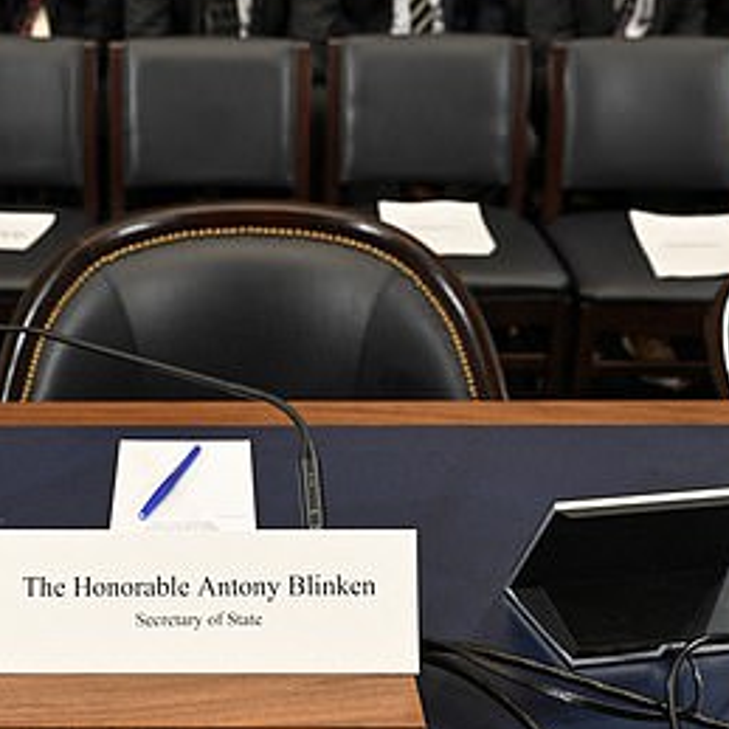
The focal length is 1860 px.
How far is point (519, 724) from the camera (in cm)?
133.7
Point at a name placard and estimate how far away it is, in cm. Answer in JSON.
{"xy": [195, 603], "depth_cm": 124.0}
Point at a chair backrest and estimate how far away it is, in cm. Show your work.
Position in the image: (254, 311)
Endpoints: (18, 311), (479, 316)
Size in the image = sqrt((479 - 18)^2 + (316 - 311)^2) = 461 px
Physical size: about 49.0 cm
Depth = focal length * physical size / size in the image = 1860 * 49.0 / 461 = 197.7 cm
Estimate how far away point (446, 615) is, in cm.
145.3
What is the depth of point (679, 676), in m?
1.383
